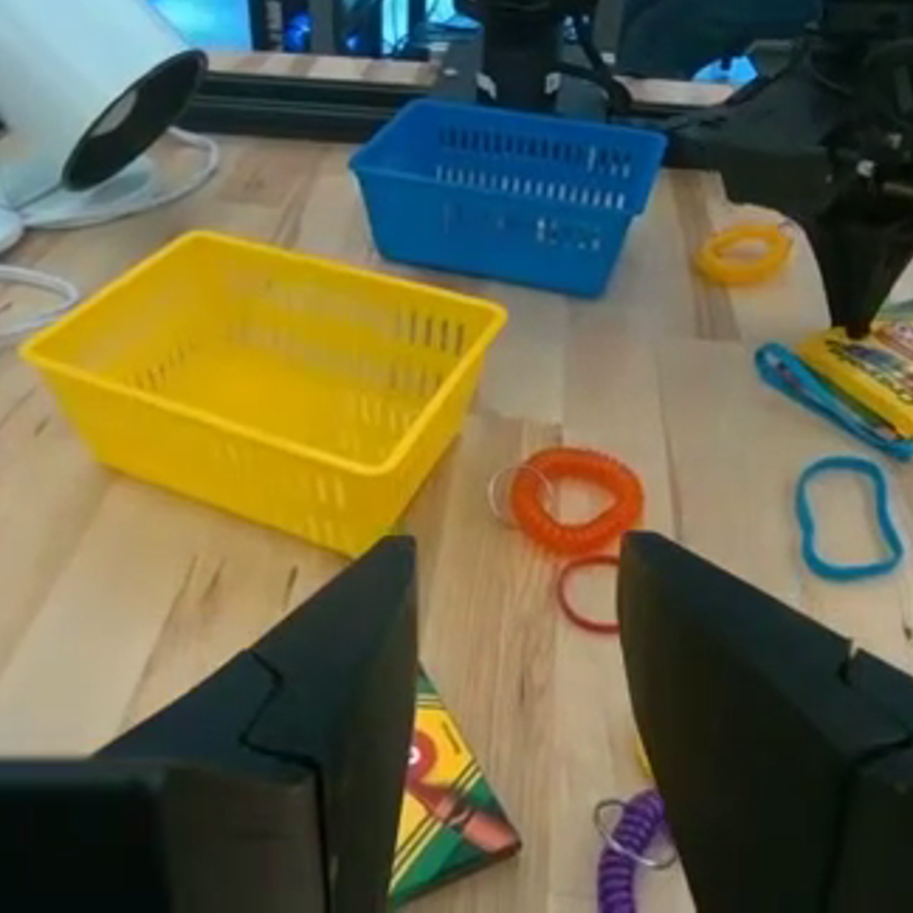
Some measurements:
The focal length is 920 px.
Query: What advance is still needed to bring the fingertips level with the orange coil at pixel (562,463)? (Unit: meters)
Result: 0.246m.
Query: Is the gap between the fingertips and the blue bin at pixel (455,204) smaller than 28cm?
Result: No.
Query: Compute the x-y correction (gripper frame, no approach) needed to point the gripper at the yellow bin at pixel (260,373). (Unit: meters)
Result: 0.095m to the left, 0.069m down.
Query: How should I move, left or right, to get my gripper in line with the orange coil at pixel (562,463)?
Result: Right.
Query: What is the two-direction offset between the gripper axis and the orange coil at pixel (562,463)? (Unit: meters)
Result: 0.036m to the right, 0.090m down.
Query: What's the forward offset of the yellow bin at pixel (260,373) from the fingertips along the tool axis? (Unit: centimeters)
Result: 30.0cm.
